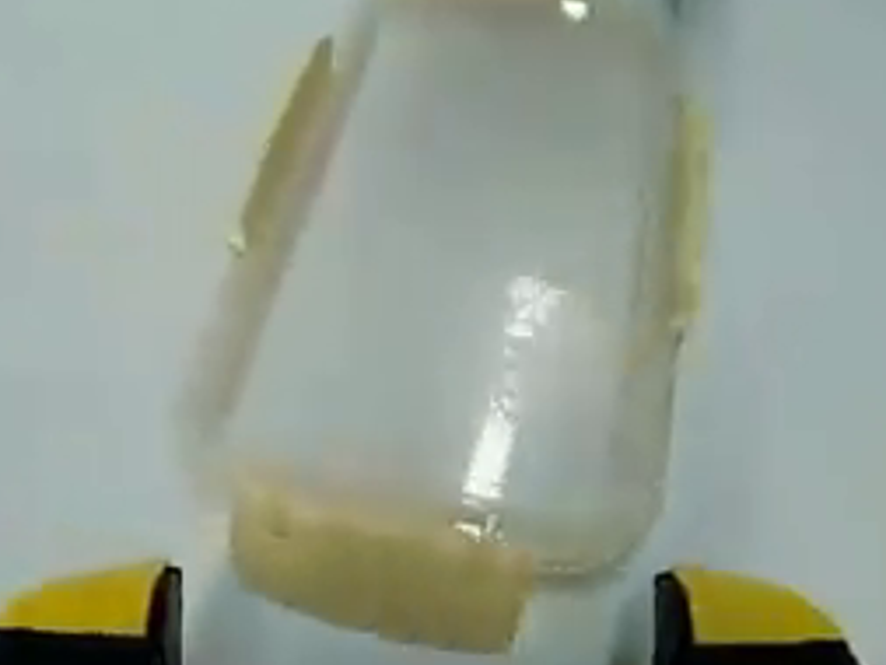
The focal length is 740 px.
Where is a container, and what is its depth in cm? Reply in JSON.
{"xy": [428, 400], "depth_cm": 16.9}
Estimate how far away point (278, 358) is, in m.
0.18
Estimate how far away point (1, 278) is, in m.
0.20
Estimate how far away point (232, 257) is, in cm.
19.4
